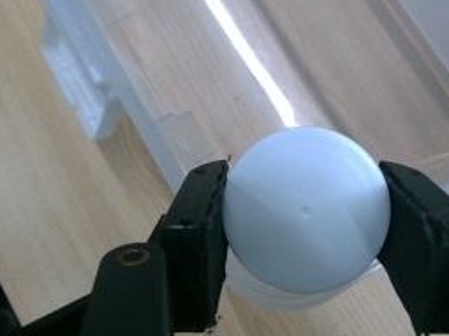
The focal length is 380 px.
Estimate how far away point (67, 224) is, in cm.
25.5
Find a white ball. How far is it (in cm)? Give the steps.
Position in the image: (307, 206)
Endpoints: (307, 129), (307, 292)
Size in the image = 292 - 129 = 163 px
True size ≈ 3.8 cm
Distance = focal length · true size / size in the image = 380 · 3.8 / 163 = 8.9 cm
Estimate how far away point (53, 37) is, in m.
0.21
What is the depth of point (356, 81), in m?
0.27
